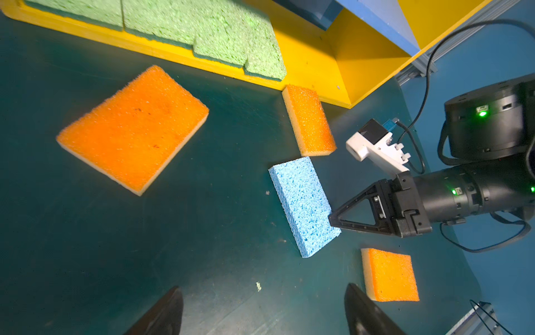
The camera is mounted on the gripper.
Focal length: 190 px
Of the green sponge at x=229, y=34 and the light blue sponge at x=294, y=177, the object with the larger distance to the gripper's fingertips is the green sponge.
If the light blue sponge at x=294, y=177 were picked up and set down at the orange sponge at x=129, y=137, it would have traveled across the image to the left.
Sliding the green sponge at x=229, y=34 over to the orange sponge at x=129, y=137 would move it in the image in this vertical direction: down.
the depth move for the orange sponge at x=129, y=137 to reach the light blue sponge at x=294, y=177, relative to the camera, is farther
